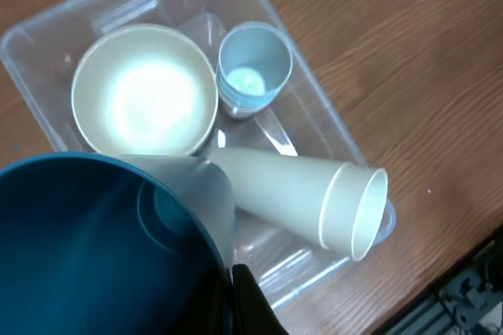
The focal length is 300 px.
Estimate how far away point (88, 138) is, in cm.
34.1
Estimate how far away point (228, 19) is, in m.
0.445
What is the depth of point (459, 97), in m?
0.479
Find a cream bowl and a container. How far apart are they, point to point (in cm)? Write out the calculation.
Cream bowl: at (144, 91), depth ~ 41.4 cm
Container: at (297, 128), depth ~ 45.8 cm
Offset in the image plane ~ 22.3 cm
Depth offset = 45.8 - 41.4 = 4.4 cm
Distance = sqrt(offset in the image plane**2 + depth offset**2) = sqrt(22.3**2 + 4.4**2) = 22.7 cm
